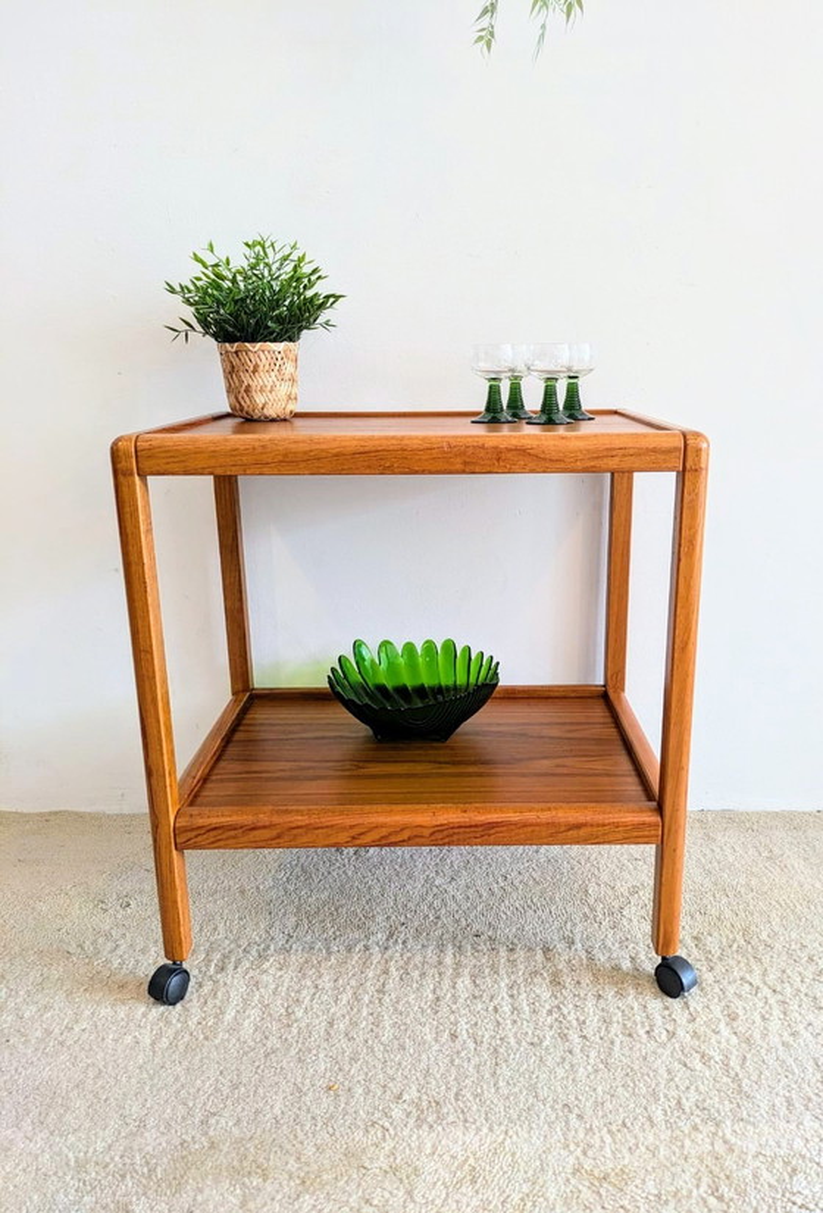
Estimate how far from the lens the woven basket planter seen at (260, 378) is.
~1.51m

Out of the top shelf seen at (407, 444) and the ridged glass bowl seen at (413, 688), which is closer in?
the top shelf

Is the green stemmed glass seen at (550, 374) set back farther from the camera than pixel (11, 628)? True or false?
false

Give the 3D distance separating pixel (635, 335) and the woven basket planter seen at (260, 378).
~0.53m

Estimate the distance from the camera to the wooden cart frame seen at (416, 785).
~1.50m

